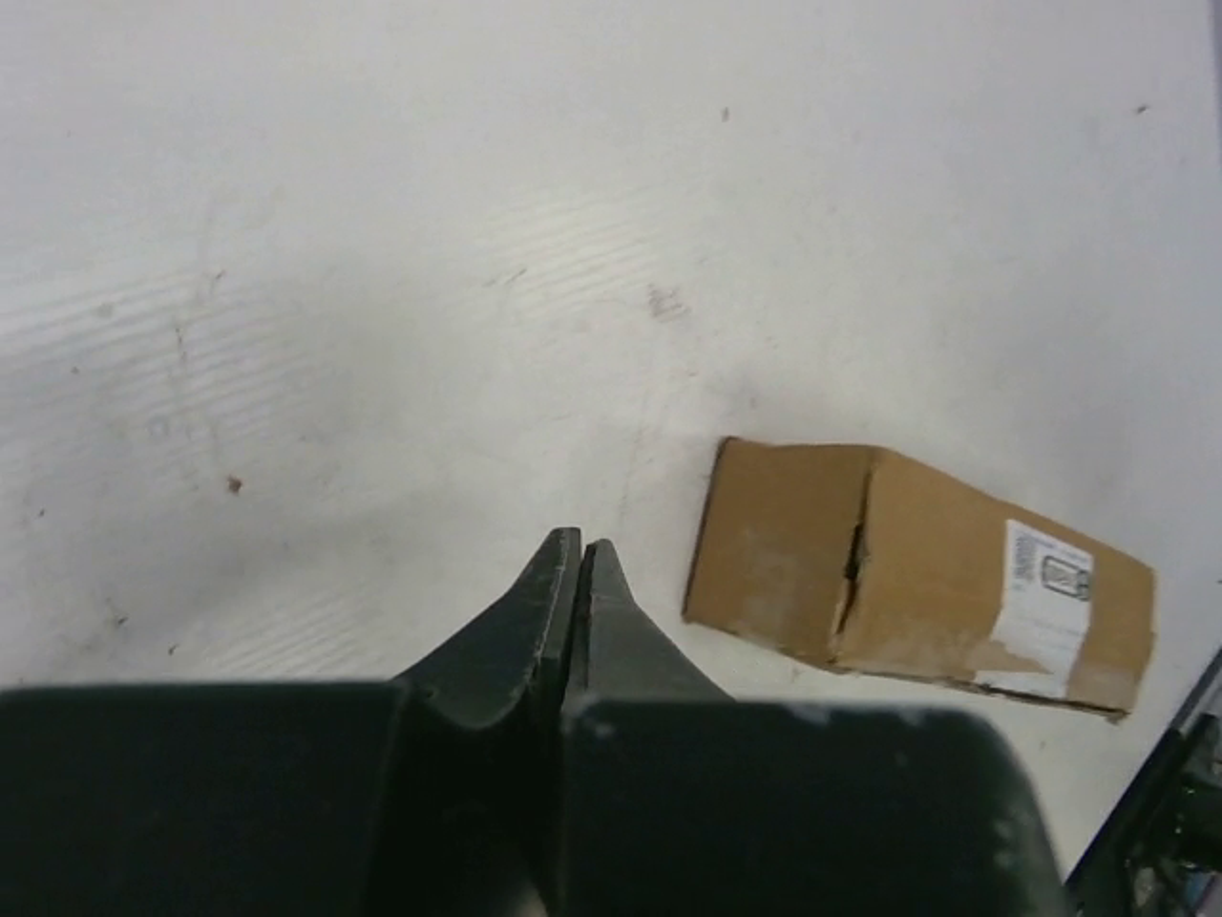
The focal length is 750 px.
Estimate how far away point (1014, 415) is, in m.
0.428
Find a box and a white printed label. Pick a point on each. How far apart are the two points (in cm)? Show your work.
Box: pixel (846, 554), depth: about 22.6 cm
White printed label: pixel (1041, 625), depth: about 28.4 cm
Difference in the image plane: about 10.0 cm
Depth difference = 28.4 - 22.6 = 5.8 cm
Total distance = sqrt(difference in the image plane^2 + depth difference^2) = sqrt(10.0^2 + 5.8^2) = 11.6 cm
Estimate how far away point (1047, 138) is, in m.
0.439
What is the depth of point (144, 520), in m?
0.182
